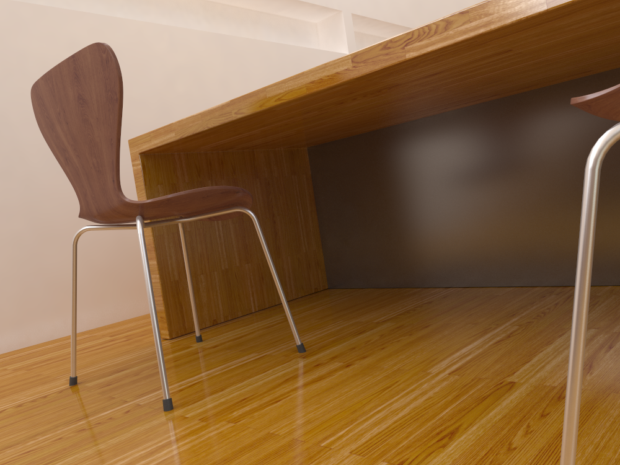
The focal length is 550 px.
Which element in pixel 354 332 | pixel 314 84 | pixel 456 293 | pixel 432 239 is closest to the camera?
pixel 314 84

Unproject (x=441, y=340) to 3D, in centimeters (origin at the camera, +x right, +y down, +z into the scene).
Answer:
(28, 23, 119)

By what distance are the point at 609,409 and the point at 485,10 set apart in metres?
0.61

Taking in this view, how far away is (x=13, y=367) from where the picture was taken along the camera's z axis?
5.18 feet

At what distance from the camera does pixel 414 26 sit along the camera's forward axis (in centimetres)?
390

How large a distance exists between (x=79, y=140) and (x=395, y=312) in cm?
92

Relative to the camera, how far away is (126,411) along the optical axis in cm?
103

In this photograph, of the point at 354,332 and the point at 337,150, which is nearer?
the point at 354,332

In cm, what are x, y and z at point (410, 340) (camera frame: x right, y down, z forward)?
(22, 24, 123)

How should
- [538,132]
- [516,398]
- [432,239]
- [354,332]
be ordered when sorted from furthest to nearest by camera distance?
1. [432,239]
2. [538,132]
3. [354,332]
4. [516,398]

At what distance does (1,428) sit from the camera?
1050 millimetres

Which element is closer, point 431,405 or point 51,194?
point 431,405

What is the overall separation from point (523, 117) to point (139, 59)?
1557mm

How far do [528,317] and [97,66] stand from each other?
3.50ft

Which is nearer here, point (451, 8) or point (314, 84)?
point (314, 84)

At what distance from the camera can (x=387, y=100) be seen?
1353mm

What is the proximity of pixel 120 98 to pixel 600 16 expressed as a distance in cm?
83

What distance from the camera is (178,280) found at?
65.8 inches

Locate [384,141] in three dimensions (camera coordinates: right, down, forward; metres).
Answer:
(0.26, -0.31, 1.89)

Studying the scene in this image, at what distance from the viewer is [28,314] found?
6.23 feet

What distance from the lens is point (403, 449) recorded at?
2.34ft

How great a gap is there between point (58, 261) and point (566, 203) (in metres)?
1.69

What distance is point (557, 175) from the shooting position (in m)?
1.52
